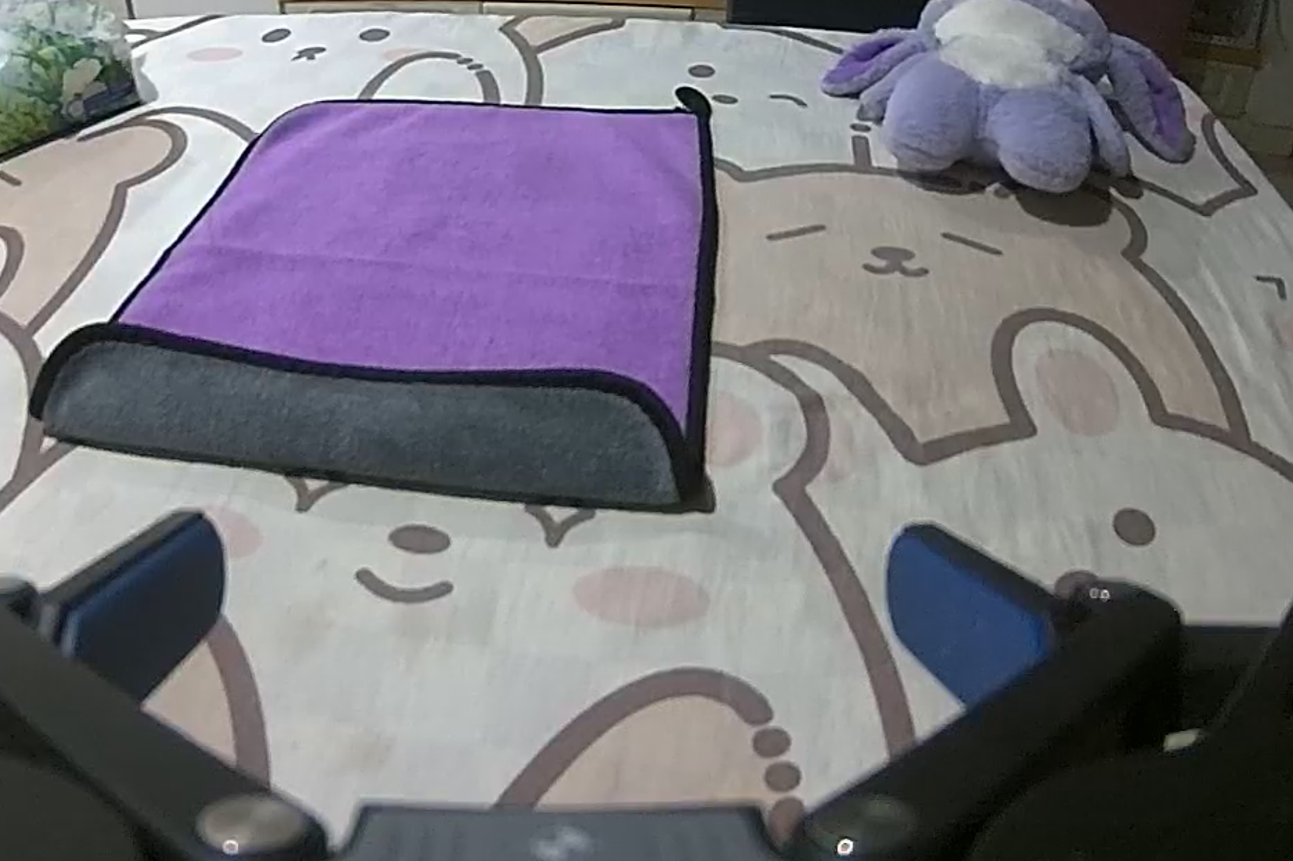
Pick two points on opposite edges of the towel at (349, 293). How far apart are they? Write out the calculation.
Physical size ≈ 29.8 cm
Edges: (133, 289), (714, 301)
Apparent size = √((714 − 133)² + (301 − 289)²) = 581 px
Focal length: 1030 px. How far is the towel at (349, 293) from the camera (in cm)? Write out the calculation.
Depth = focal length × physical size / apparent size = 1030 × 29.8 / 581 = 52.8 cm
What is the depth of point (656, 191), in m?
0.57
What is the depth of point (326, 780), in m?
0.30
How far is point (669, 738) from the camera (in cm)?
31.2
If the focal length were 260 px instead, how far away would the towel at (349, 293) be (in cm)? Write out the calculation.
Depth = focal length × physical size / apparent size = 260 × 29.8 / 581 = 13.3 cm
